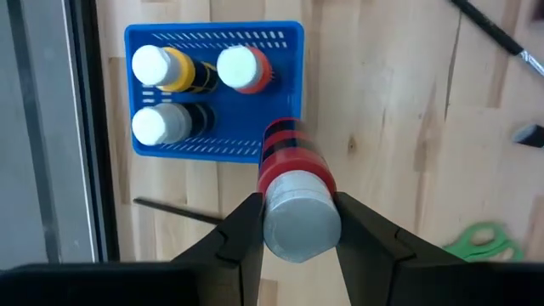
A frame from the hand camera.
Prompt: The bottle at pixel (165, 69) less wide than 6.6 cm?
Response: yes

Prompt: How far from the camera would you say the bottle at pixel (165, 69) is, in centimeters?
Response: ~18.7 cm

